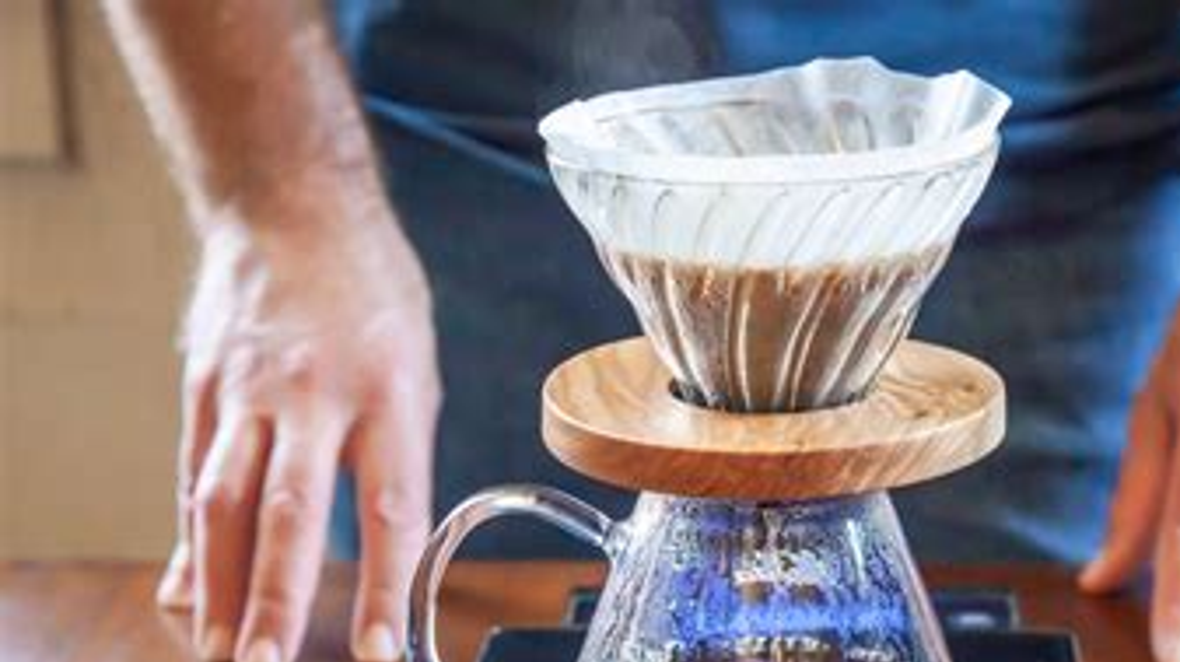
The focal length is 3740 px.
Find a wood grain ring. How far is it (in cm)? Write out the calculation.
Position in the image: (768, 446)
Edge pixels: (544, 429), (1003, 429)
Span in pixels = 1003 - 544 = 459 px
Real span ~ 11.5 cm
Depth = focal length * real span / span in pixels = 3740 * 11.5 / 459 = 93.7 cm
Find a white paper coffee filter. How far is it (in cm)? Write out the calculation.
Position in the image: (779, 162)
Edge pixels: (554, 176), (996, 148)
Span in pixels = sqrt((996 - 554)**2 + (176 - 148)**2) = 443 px
Real span ~ 11.1 cm
Depth = focal length * real span / span in pixels = 3740 * 11.1 / 443 = 93.7 cm
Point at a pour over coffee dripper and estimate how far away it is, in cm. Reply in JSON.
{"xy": [754, 474], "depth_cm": 92.4}
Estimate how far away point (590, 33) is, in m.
1.426
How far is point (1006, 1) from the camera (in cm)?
145.0
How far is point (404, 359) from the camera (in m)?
1.280
